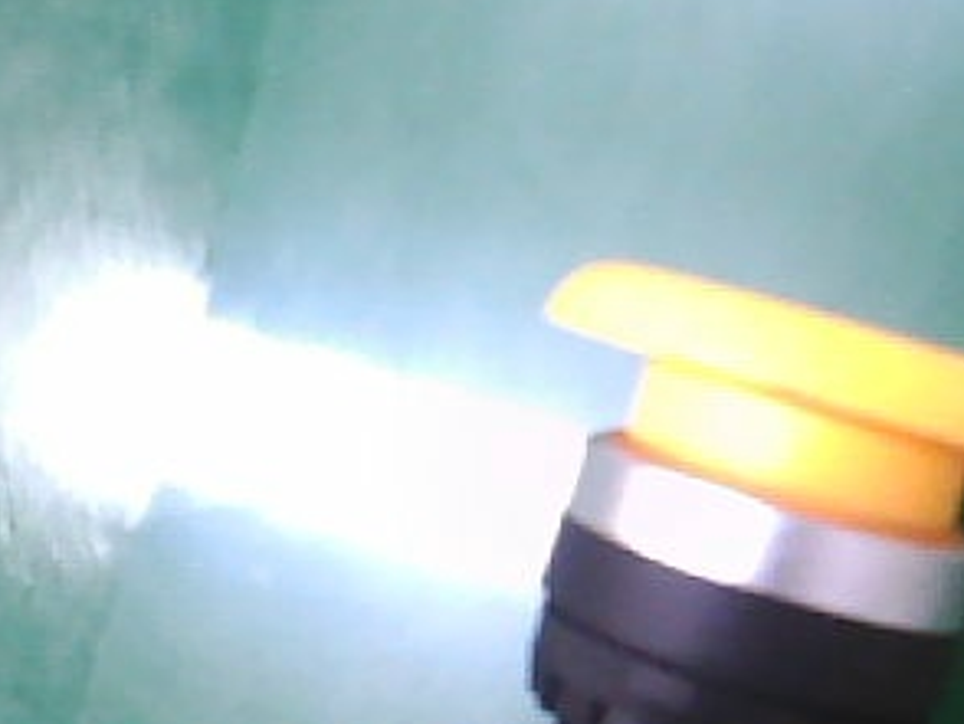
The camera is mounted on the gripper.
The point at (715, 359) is 66 mm above the table.
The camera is 172 mm above the table.
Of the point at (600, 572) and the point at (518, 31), the point at (600, 572) is higher.
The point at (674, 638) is 70 mm above the table.
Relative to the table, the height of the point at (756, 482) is 66 mm.
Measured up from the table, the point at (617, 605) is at 68 mm.
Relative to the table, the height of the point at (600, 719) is 67 mm.
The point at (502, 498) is 0 mm above the table.
